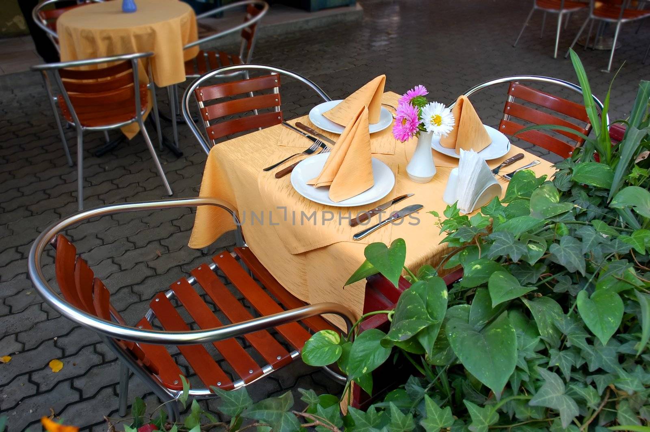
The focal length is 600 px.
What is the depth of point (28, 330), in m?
1.886
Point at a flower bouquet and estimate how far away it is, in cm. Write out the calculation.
Pixel: (419, 123)
Edge pixels: (420, 86), (422, 182)
Span in pixels = sqrt((422 - 420)^2 + (182 - 86)^2) = 96 px
Physical span ≈ 21.5 cm
Depth = focal length * physical span / span in pixels = 600 * 21.5 / 96 = 134.4 cm
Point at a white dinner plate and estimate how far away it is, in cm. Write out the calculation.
Pixel: (323, 191)
Edge pixels: (291, 179), (393, 186)
Span in pixels = sqrt((393 - 291)^2 + (186 - 179)^2) = 102 px
Physical span ≈ 23.8 cm
Depth = focal length * physical span / span in pixels = 600 * 23.8 / 102 = 140.0 cm
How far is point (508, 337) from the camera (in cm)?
83.6
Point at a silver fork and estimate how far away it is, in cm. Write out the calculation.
Pixel: (304, 153)
Edge pixels: (263, 170), (324, 143)
Span in pixels = sqrt((324 - 263)^2 + (170 - 143)^2) = 67 px
Physical span ≈ 17.7 cm
Depth = focal length * physical span / span in pixels = 600 * 17.7 / 67 = 158.5 cm
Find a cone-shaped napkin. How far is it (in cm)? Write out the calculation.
Pixel: (348, 161)
Edge pixels: (335, 201), (367, 108)
Span in pixels = sqrt((367 - 335)^2 + (201 - 108)^2) = 98 px
Physical span ≈ 22.3 cm
Depth = focal length * physical span / span in pixels = 600 * 22.3 / 98 = 136.5 cm
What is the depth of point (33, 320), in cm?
192.6
